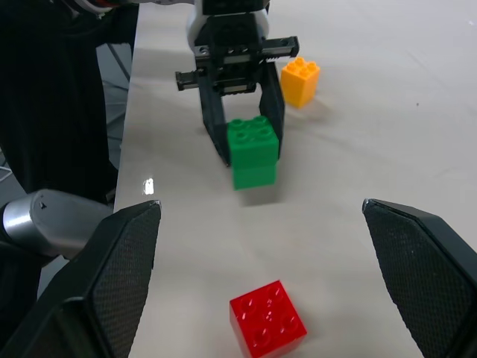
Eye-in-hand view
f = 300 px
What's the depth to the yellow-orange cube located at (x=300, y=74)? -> 29.5 cm
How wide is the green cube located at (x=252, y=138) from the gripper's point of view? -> 3.2 cm
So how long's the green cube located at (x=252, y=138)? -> 4.5 cm
